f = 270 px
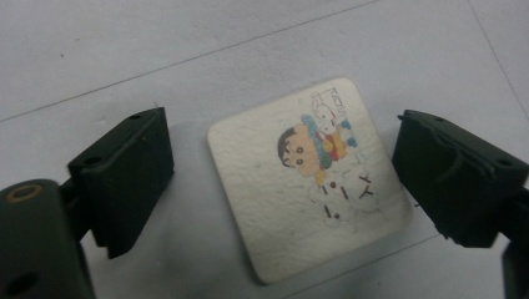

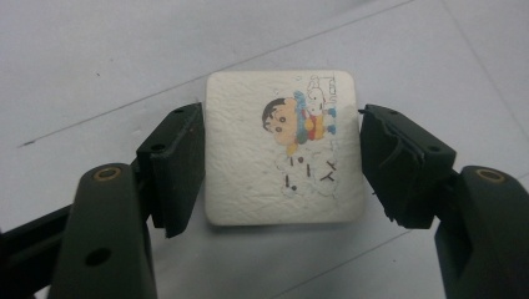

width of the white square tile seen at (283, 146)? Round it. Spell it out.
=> six centimetres
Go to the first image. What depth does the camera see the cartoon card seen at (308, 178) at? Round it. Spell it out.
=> nine centimetres
